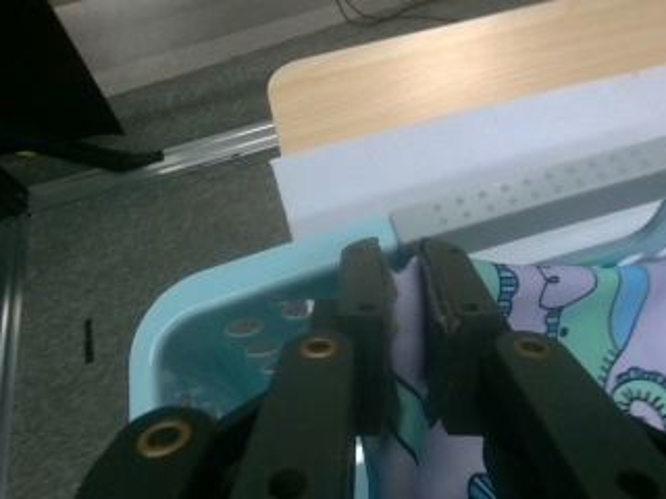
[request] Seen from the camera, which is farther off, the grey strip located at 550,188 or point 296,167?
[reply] point 296,167
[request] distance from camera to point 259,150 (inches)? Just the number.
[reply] 44.3
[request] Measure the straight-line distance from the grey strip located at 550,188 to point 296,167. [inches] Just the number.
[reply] 5.6
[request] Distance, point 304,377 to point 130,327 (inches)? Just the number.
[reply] 38.6
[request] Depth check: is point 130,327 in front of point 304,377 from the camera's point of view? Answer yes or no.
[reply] no
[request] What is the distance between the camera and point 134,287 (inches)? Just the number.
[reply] 38.9
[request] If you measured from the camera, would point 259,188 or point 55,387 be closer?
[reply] point 55,387
